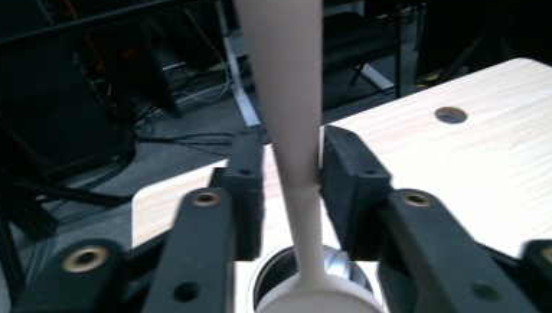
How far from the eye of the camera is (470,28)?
131.6 cm

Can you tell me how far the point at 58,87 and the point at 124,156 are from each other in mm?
428

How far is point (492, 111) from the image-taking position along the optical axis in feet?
1.739

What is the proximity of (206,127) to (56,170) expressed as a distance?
2.318ft

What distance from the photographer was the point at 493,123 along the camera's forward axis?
0.508 meters

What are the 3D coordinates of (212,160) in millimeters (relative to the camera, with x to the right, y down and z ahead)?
(-298, 20, 1468)

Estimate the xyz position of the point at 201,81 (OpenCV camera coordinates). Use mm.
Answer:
(-493, -493, 2044)

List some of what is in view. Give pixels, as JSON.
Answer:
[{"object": "handle", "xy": [294, 146]}]

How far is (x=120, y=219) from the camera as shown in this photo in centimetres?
127.8

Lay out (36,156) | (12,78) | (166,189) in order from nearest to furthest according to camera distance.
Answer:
1. (166,189)
2. (12,78)
3. (36,156)

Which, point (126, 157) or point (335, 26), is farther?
point (126, 157)

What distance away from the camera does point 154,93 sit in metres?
1.627

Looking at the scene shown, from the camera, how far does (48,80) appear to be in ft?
3.898

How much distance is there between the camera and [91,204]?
1.288 metres

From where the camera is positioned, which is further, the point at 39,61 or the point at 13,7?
the point at 39,61

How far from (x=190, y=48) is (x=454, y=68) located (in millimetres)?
1502

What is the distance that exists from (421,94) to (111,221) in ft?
4.061

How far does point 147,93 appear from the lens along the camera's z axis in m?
1.698
